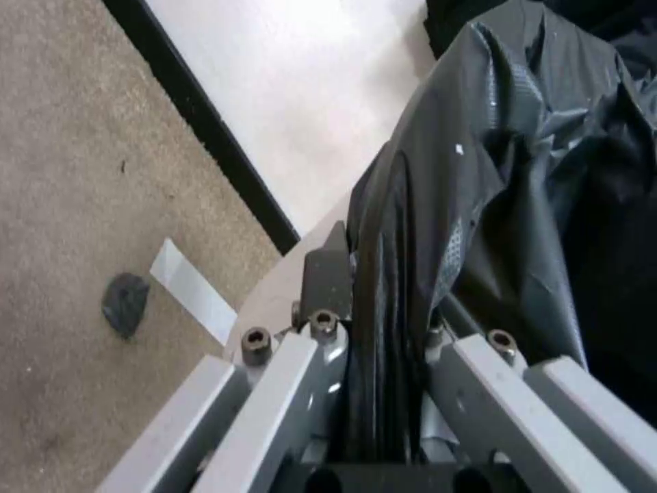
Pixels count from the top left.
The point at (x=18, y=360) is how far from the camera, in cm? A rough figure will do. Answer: about 32 cm
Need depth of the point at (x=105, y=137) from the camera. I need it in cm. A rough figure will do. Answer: about 43 cm
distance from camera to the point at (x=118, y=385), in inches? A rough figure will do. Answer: about 15 in
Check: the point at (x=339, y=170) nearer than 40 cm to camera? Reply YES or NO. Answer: NO
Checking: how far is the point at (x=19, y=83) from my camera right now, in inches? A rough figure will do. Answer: about 14 in
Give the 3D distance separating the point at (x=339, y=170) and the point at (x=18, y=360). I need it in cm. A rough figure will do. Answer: about 46 cm
